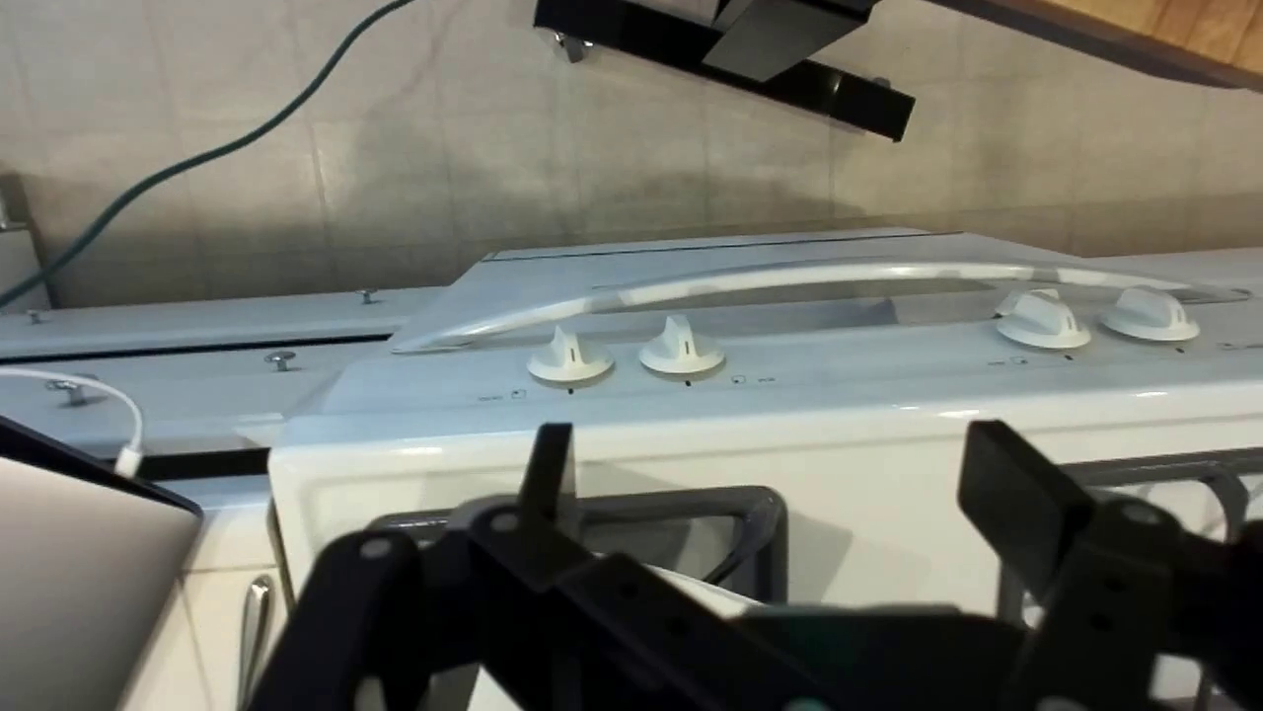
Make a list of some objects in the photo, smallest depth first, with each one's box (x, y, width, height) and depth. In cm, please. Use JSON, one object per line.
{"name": "white charging cable", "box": [0, 367, 144, 111], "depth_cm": 40.5}
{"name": "silver laptop", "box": [0, 418, 201, 293], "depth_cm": 41.3}
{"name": "metal utensil", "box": [237, 575, 35, 134], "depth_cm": 45.5}
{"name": "white cabinet", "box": [185, 567, 101, 144], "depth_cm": 45.9}
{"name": "white gas stove", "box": [269, 229, 994, 384], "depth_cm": 48.4}
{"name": "white cabinet", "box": [0, 287, 443, 71], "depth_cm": 103.3}
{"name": "white cabinet", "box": [0, 196, 49, 118], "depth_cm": 125.4}

